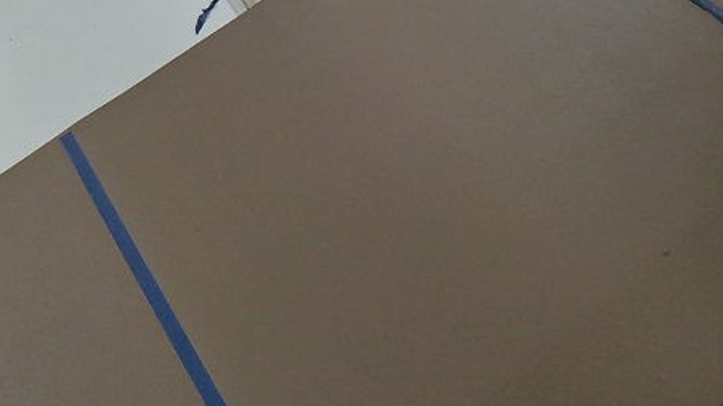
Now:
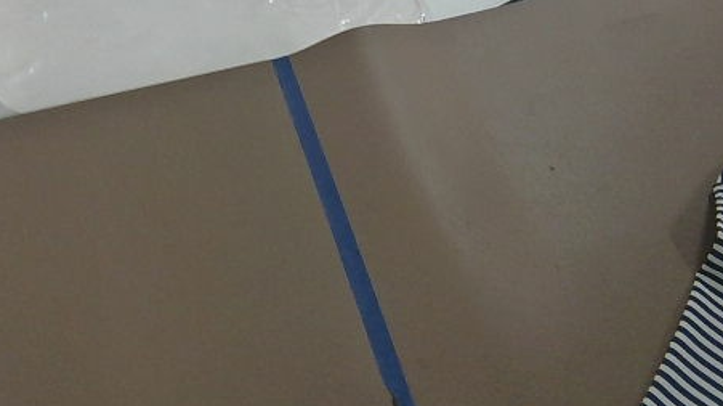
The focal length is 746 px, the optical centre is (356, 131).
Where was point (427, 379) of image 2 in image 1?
out of view
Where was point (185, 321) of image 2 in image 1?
[533, 5]
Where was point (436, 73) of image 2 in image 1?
out of view
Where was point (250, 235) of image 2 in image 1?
out of view
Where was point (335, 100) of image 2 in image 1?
out of view
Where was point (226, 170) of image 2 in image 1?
out of view
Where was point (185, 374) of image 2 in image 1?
[551, 30]
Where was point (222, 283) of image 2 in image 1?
out of view
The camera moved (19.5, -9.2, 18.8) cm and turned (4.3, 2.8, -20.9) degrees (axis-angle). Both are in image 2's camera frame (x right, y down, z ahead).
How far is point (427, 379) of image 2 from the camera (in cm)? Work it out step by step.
Match in image 1: out of view, so can't triangulate
Estimated depth ≈ 34.1 cm
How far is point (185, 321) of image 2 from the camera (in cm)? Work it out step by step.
Match in image 1: (533, 5)
Lens distortion: small
Without the rotation = (533, 5) rotated by (-4.3, -2.8, 20.9) degrees = (517, 125)
Parallax in x = 517 - 185 = 332 px
Pixels from centre = 517 - 356 = 161 px
Depth = (focal length * move right - pixels from centre * move ahead) / parallax = (746 * 19.5 - 161 * 18.8) / 332 = (14547 - 3026.8) / 332 = 11520.2 / 332 = 34.7 cm
